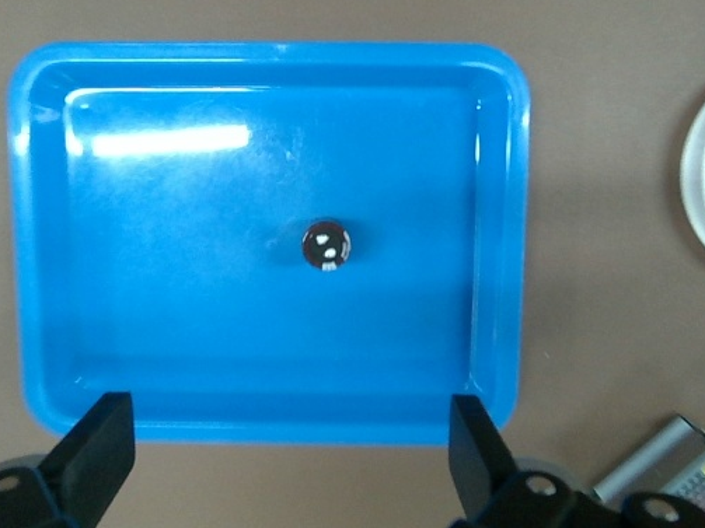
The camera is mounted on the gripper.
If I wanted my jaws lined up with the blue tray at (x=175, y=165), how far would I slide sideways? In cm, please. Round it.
9 centimeters left

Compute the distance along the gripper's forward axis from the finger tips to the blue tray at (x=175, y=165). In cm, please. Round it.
22 centimeters

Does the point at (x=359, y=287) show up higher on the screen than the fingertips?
yes

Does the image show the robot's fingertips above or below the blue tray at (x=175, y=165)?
below

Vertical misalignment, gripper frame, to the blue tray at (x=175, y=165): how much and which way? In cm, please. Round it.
8 centimeters up

